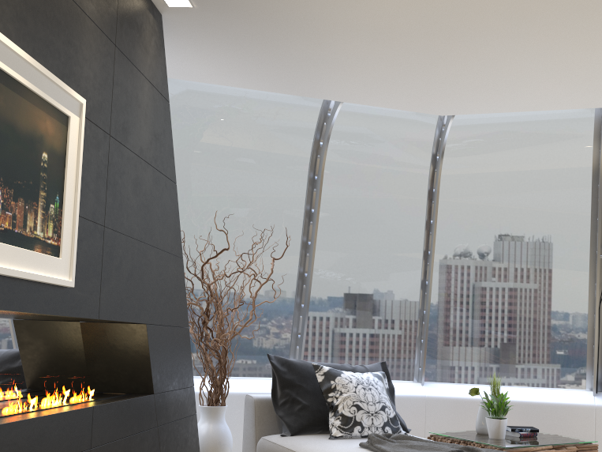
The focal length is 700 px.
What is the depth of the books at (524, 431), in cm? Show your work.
Edges: (506, 431), (538, 433)
Real size ≈ 25.5 cm
Size in pixels = sqrt((538 - 506)^2 + (433 - 431)^2) = 32 px
Distance from the camera = focal length * real size / size in pixels = 700 * 25.5 / 32 = 557.8 cm
